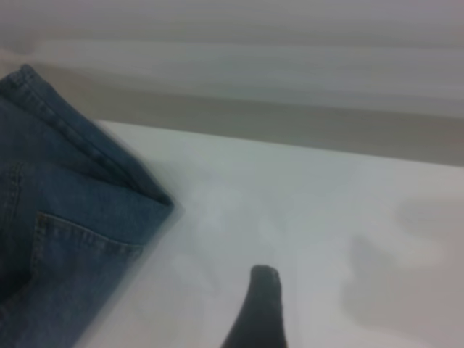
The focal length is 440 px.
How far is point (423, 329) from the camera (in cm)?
35.9
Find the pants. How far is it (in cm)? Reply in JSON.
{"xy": [66, 254], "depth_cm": 43.9}
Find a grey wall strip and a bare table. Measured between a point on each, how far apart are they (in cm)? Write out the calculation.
Grey wall strip: at (290, 123), depth ≈ 44.1 cm
Bare table: at (304, 204), depth ≈ 40.4 cm
Offset in the image plane ≈ 7.9 cm
Depth offset = 44.1 - 40.4 = 3.7 cm
Total distance = sqrt(offset in the image plane^2 + depth offset^2) = sqrt(7.9^2 + 3.7^2) = 8.7 cm
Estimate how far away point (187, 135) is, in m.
0.45
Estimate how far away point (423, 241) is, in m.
0.37
